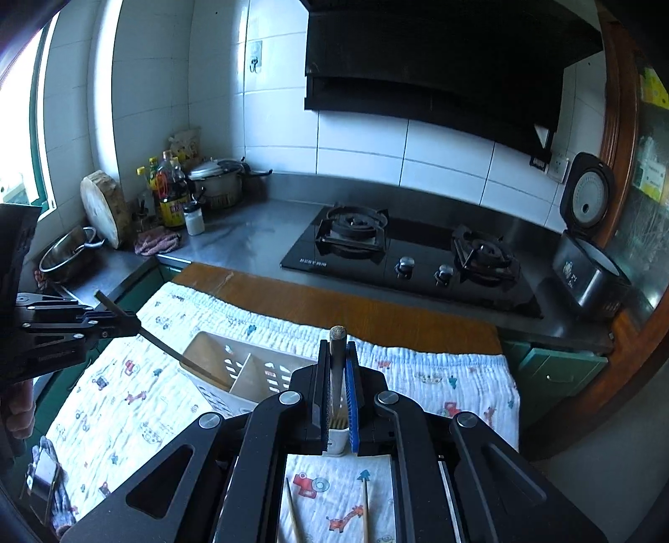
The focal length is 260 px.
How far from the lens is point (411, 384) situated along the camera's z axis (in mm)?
384

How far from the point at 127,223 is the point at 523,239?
1.49 meters

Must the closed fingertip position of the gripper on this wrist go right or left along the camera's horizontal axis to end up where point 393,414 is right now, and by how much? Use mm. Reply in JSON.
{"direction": "right", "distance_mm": 18}

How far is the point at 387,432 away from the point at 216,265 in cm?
67.0

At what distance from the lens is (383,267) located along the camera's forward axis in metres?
0.68

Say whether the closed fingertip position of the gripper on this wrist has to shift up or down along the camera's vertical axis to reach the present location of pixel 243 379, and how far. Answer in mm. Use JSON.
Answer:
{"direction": "down", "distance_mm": 68}

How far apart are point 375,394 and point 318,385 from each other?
0.02m

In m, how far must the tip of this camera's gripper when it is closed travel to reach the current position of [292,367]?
0.16

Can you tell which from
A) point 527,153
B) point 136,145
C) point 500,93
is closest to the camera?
point 500,93

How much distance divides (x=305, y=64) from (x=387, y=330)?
852 mm

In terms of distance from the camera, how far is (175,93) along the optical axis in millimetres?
737

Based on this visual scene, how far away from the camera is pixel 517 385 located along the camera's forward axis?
0.58 metres

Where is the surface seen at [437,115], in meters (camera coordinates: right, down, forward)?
(0.339, -0.554, 0.659)

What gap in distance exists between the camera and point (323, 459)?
0.933ft

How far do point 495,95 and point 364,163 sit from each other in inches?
21.94

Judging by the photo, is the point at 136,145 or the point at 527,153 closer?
the point at 527,153

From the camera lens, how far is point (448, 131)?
0.73 meters

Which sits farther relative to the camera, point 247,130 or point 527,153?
point 247,130

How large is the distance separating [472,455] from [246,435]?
0.209ft

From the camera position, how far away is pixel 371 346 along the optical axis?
44.3cm

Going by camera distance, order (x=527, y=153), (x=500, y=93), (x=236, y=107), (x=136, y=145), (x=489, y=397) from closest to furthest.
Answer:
(x=489, y=397)
(x=500, y=93)
(x=527, y=153)
(x=136, y=145)
(x=236, y=107)

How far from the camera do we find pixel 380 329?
0.49m

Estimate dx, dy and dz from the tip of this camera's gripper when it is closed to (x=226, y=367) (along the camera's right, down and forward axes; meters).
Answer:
(-0.139, 0.071, 0.172)

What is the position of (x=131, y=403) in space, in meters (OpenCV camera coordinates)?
(-0.342, 0.201, 0.299)

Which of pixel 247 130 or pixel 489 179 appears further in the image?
pixel 247 130

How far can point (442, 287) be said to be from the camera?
24.59 inches

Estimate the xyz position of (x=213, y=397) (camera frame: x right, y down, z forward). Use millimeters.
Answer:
(-135, 127, 248)
